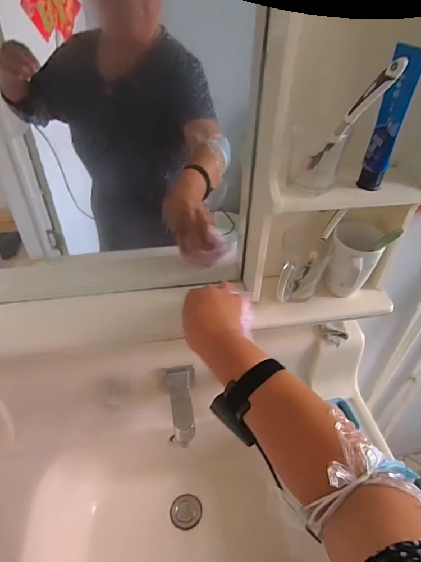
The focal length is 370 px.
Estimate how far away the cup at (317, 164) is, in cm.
48.4
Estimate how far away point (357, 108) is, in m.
0.408
